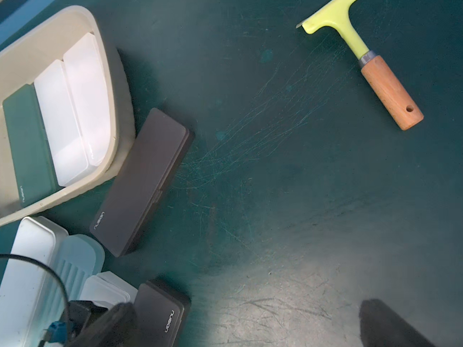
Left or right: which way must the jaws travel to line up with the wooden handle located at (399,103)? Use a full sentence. Horizontally, the wooden handle located at (399,103) is offset from the gripper to the right.
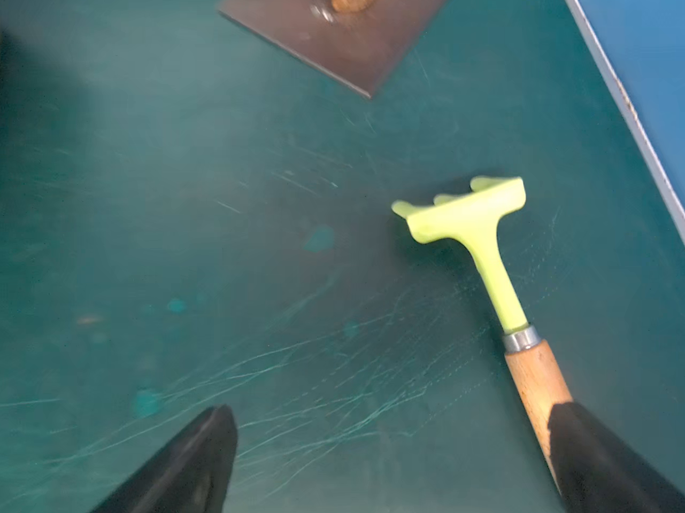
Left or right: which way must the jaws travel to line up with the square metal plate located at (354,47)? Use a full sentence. Horizontally, the square metal plate located at (354,47) is offset from the gripper to the left.
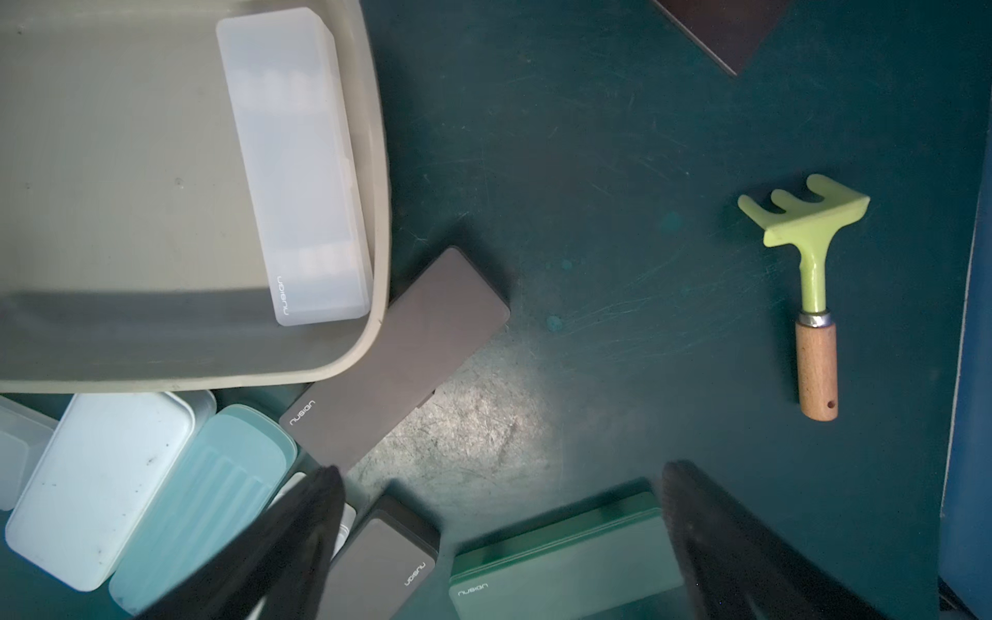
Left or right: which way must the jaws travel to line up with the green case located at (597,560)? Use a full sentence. Horizontally, the green case located at (597,560) is offset from the gripper to the right.
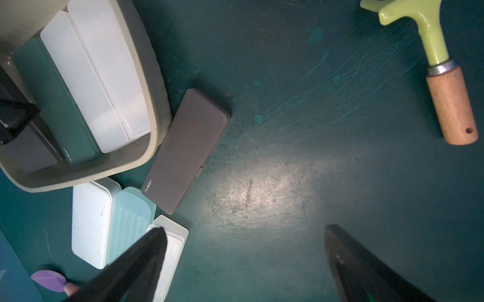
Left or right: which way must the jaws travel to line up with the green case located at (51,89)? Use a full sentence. Horizontally, the green case located at (51,89) is offset from the gripper to the left.
